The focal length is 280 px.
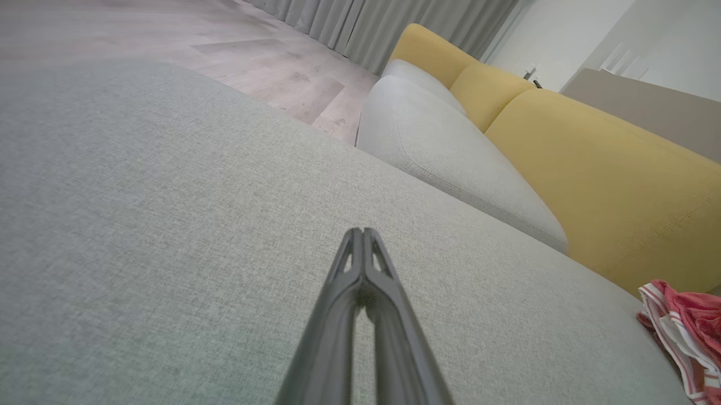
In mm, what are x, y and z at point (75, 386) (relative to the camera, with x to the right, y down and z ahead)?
(-108, 66, 97)

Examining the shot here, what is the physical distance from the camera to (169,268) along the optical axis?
143mm

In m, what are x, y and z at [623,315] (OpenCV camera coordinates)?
(0.381, 0.147, 0.379)

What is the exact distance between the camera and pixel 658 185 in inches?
24.71

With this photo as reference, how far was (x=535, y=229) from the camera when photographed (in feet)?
2.19

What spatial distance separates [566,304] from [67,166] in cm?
45.8

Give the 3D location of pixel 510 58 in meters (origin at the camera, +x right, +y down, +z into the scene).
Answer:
(1.354, -1.408, 2.421)

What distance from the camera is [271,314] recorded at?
149 mm

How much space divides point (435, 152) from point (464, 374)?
0.54m

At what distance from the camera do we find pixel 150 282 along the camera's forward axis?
13.3cm

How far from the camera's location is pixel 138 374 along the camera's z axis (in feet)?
0.35

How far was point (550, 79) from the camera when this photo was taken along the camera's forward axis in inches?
68.80

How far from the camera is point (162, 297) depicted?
0.431 feet

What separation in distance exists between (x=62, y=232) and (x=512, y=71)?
2.84 metres

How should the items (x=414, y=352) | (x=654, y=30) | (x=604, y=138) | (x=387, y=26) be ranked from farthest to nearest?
(x=387, y=26)
(x=654, y=30)
(x=604, y=138)
(x=414, y=352)

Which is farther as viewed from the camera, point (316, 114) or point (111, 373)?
point (316, 114)

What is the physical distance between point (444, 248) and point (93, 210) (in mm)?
265

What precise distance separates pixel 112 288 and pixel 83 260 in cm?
2.1

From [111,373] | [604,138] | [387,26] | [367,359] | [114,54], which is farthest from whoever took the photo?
[387,26]

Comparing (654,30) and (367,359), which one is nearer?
(367,359)

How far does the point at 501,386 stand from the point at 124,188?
0.28 metres

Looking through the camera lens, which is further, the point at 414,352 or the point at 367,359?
the point at 367,359

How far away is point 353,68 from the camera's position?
2955 millimetres
